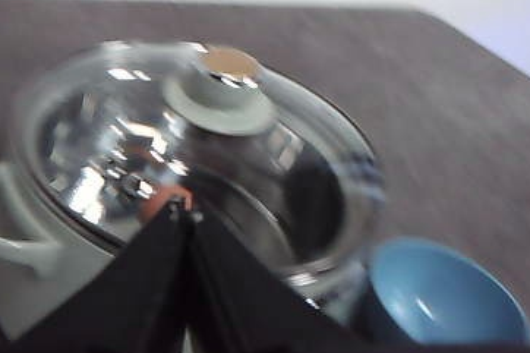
If the steamer near <35, 236> were exchanged with the lid near <196, 134>, would the steamer near <35, 236> have to travel rightward in the camera's view?

yes

Leave the rightmost of the two items and take the other. Which one gets taken, the steamer near <35, 236> or the lid near <196, 134>?

the steamer

